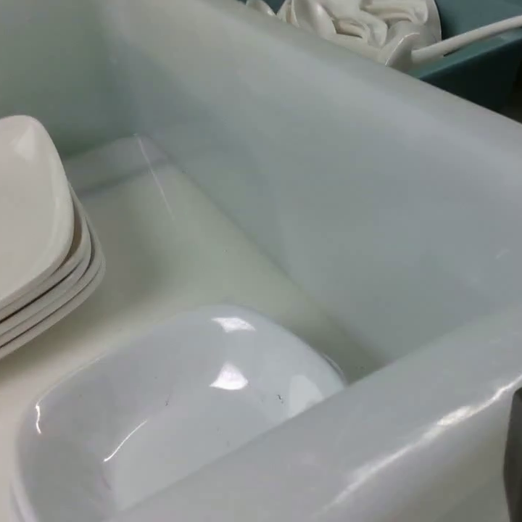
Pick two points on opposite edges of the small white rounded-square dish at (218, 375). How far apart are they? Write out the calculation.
Physical size ≈ 12.4 cm
Opposite edges: (12, 488), (291, 334)
Apparent size = √((291 − 12)² + (488 − 334)²) = 319 px
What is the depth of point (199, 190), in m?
0.479
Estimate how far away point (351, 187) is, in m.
0.291
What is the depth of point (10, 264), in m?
0.384
